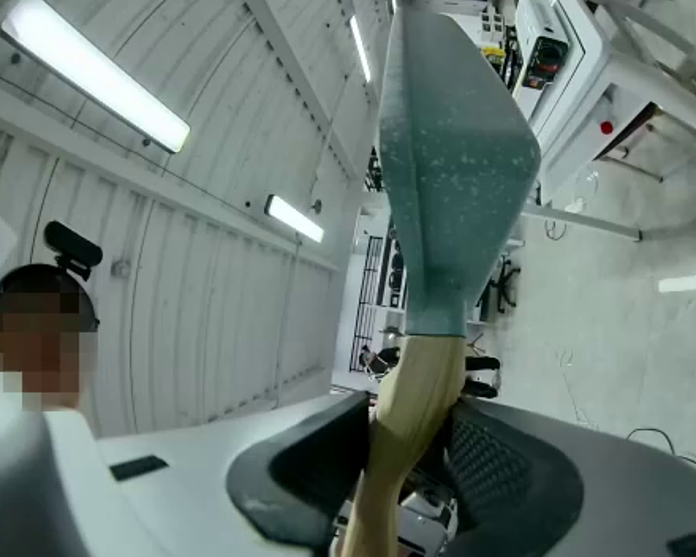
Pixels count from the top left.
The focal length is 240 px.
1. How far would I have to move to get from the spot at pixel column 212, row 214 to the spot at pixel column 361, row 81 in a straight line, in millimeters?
Approx. 4317mm
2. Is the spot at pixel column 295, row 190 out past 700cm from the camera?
No
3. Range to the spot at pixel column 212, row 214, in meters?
Approx. 1.866m
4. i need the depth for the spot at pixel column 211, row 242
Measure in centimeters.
Approx. 214.7cm
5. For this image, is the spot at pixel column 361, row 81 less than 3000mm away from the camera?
No
